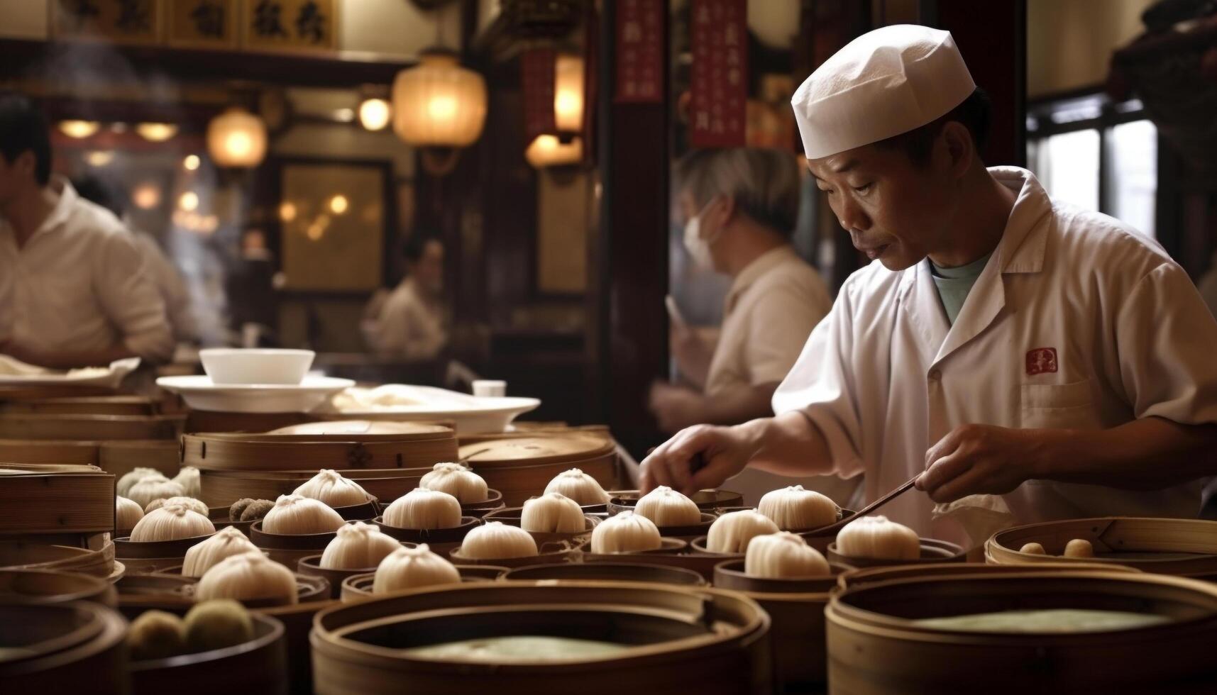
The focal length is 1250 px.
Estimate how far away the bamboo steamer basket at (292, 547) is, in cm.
194.4
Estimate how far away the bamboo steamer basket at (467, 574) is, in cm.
163.4
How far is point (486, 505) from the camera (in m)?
2.291
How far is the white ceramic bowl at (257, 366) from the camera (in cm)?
338.5
